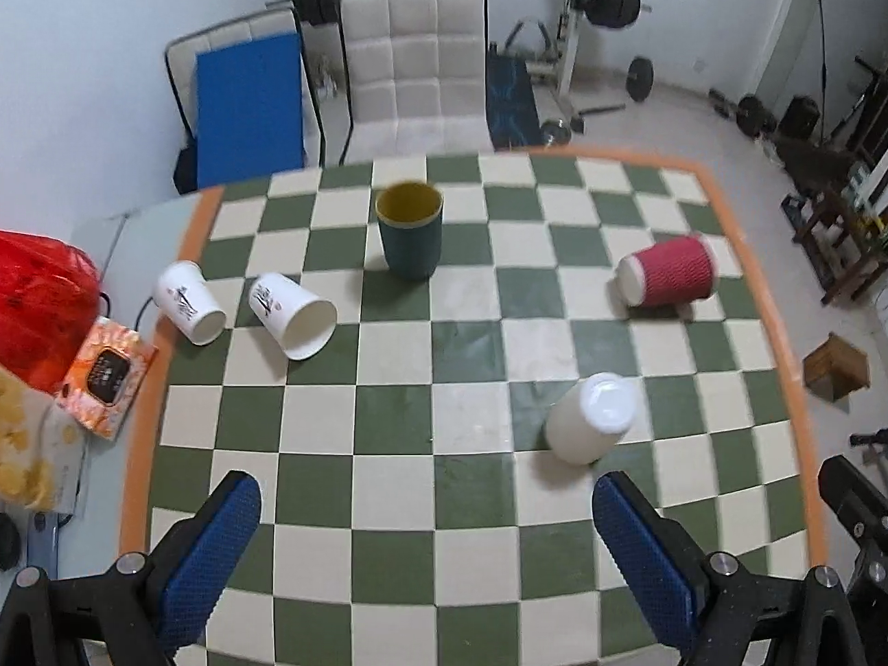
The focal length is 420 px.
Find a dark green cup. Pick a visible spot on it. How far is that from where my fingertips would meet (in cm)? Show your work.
Where the fingertips would meet: pixel (423, 461), depth ≈ 13.1 cm
Dark green cup: pixel (410, 227), depth ≈ 41.2 cm
Ahead = object depth - fingertip depth = 41.2 - 13.1 = 28.1 cm
Right of the fingertips ≈ -1.4 cm
Down from the fingertips ≈ -16.0 cm
Distance = √(ahead² + right² + down²) = √(28.1² + (-1.4)² + (-16.0)²) = 32.4 cm
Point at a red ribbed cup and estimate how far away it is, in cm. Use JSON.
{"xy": [669, 279], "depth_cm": 42.7}
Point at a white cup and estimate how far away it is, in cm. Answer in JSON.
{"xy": [591, 423], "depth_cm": 33.1}
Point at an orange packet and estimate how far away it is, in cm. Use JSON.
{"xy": [108, 373], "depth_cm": 40.3}
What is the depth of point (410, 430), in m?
0.426
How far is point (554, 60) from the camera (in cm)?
180.2
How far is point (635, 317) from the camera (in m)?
0.476
